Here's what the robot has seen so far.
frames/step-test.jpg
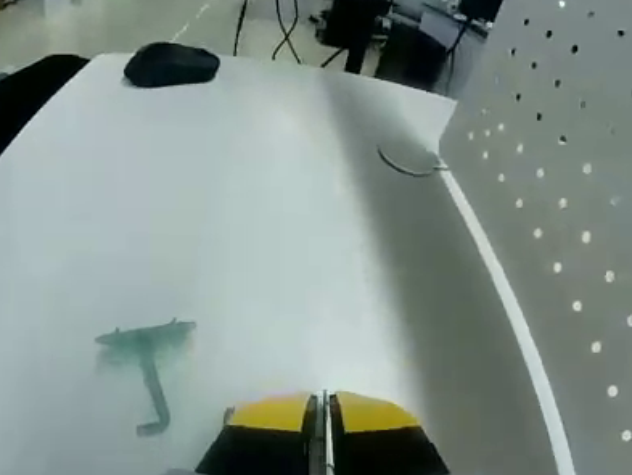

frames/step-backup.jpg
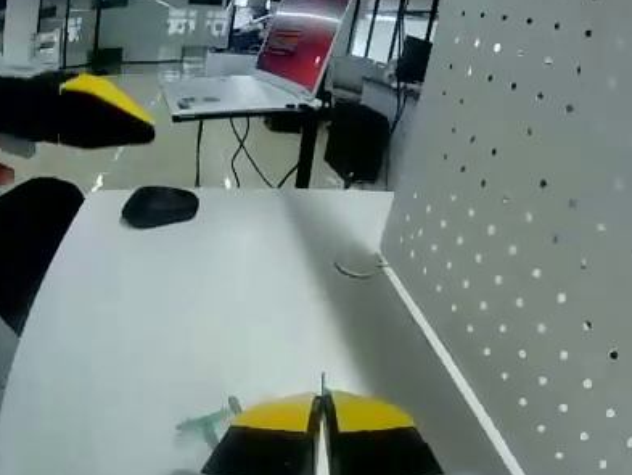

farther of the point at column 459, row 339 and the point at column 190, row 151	the point at column 190, row 151
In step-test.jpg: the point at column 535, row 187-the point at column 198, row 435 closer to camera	the point at column 198, row 435
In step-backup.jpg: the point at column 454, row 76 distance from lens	9.9 in
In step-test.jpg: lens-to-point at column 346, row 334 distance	6.3 in
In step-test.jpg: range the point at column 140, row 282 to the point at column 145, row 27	141.0 in
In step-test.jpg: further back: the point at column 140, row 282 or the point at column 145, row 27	the point at column 145, row 27
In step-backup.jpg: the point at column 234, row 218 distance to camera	16.9 in
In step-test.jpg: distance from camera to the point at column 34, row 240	5.8 in
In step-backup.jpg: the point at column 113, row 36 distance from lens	165.9 in
